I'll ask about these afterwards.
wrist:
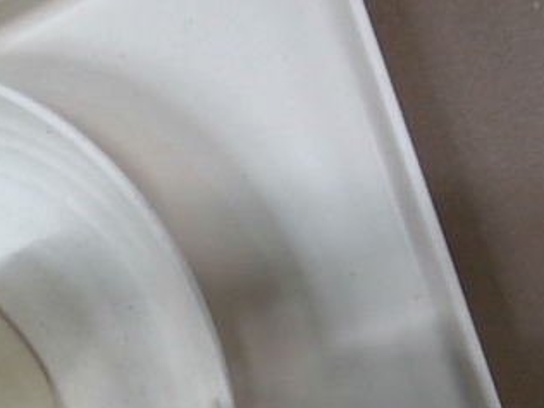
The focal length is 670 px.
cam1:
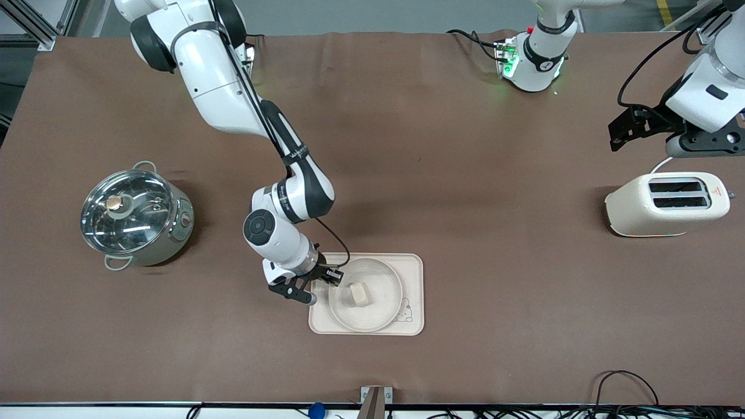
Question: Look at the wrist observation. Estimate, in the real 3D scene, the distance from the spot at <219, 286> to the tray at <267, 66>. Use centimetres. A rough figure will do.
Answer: 6

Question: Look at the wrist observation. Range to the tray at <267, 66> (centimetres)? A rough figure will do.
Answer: 17

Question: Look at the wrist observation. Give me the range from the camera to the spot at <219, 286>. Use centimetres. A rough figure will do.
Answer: 17

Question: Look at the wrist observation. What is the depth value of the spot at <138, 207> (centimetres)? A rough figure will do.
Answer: 17

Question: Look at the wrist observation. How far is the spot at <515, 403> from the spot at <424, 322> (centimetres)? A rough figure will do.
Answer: 3

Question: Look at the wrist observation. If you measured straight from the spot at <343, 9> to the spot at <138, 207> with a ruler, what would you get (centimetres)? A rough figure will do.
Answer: 7

